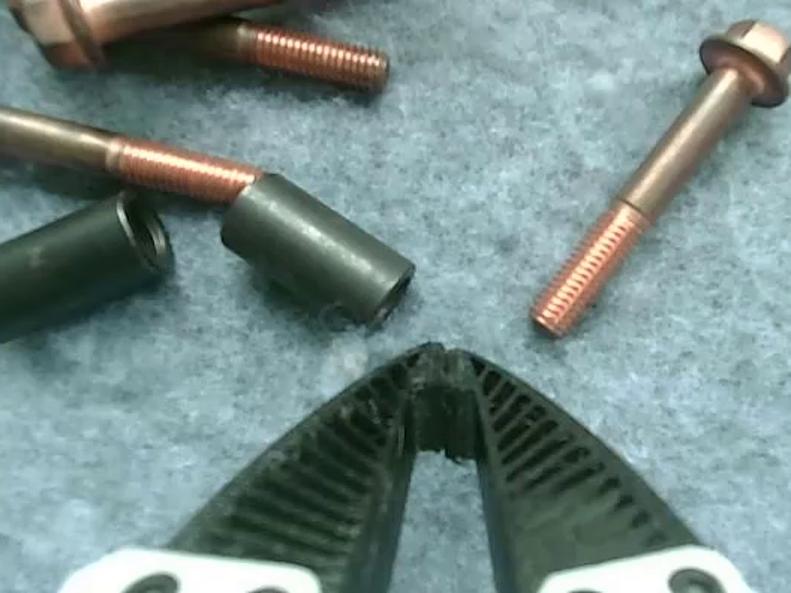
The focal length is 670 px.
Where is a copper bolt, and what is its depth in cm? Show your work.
Position in the image: (234, 39)
Edge pixels: (176, 27), (388, 73)
Span in the image = sqrt((388 - 176)**2 + (73 - 27)**2) = 217 px
Actual span ~ 4.3 cm
Distance = focal length * actual span / span in the image = 670 * 4.3 / 217 = 13.3 cm
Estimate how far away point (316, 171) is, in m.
0.143
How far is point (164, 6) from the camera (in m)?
0.128
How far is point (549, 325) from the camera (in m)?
0.133
